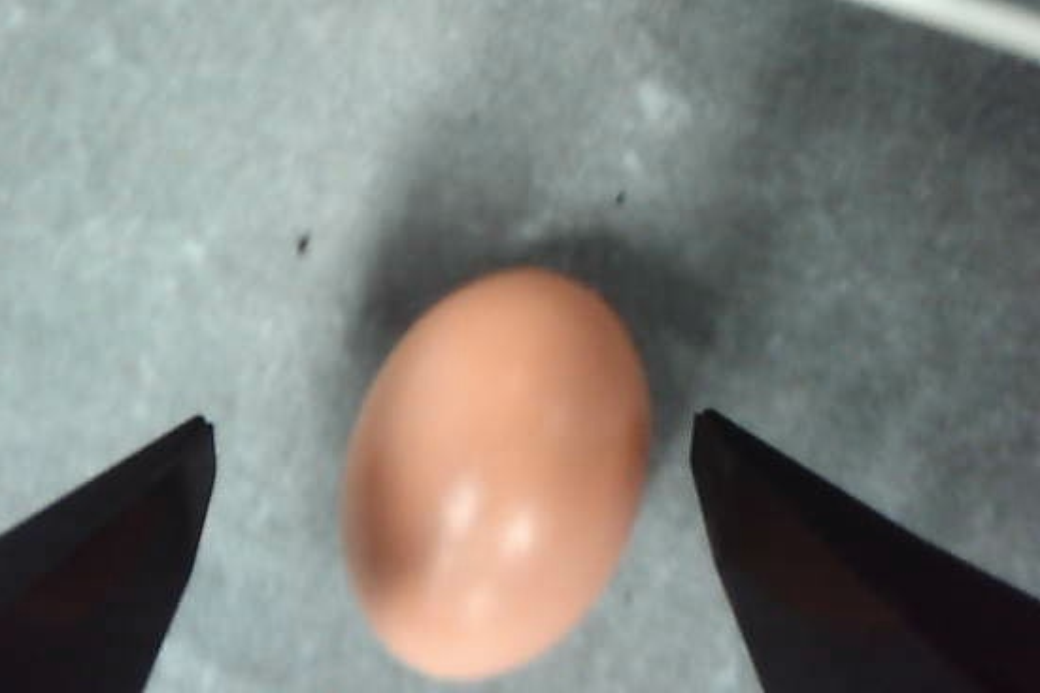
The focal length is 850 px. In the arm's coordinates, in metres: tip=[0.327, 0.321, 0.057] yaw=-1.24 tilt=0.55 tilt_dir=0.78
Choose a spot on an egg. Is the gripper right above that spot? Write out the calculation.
Egg: at (499, 473)
Spot straight below the gripper: (459, 441)
Error right in the picture ≈ 0.009 m
Error up in the picture ≈ -0.003 m
Picture right, in the arm's axes = (cos(yaw), sin(yaw)) = (cos(-1.24), sin(-1.24)) = (0.325, -0.946)
Picture up, in the arm's axes = (-sin(yaw), cos(yaw)) = (0.946, 0.325)
Move = error right · picture right + error up · picture up = 0.009 · (0.325, -0.946) + (-0.003) · (0.946, 0.325) = (0.000, -0.009) m
New position = tip + move = (0.327, 0.321) + (0.000, -0.009) = (0.327, 0.312) m
Distance to move = √(0.000² + (-0.009)²) = 0.009 m
Lined up (within 0.02 m)? 0.009 < 0.02, so yes
